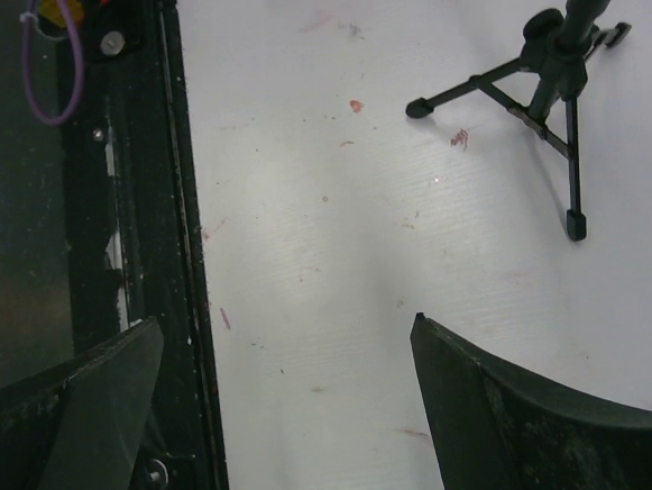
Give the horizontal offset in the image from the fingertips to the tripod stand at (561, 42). right: 15.1 cm
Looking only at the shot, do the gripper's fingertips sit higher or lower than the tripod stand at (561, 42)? lower
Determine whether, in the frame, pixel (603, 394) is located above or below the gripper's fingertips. below
